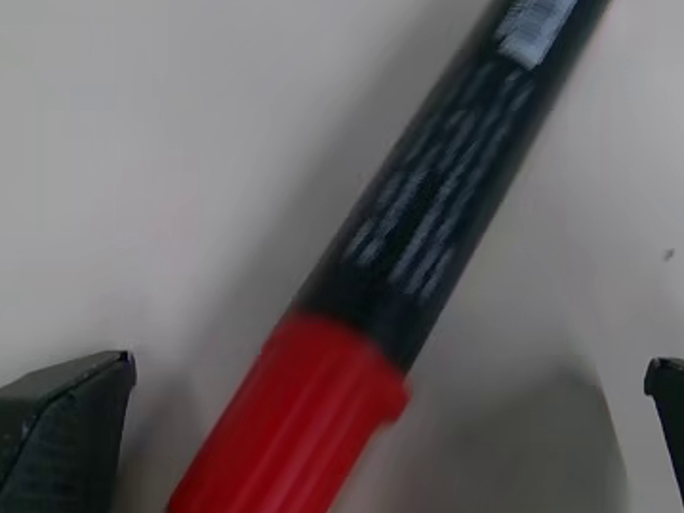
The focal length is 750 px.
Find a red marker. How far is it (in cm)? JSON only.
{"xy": [324, 386], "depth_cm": 9.0}
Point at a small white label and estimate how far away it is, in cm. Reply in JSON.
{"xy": [526, 33], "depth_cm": 11.2}
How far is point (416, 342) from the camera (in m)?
0.10
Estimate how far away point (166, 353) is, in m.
0.10
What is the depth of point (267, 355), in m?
0.10
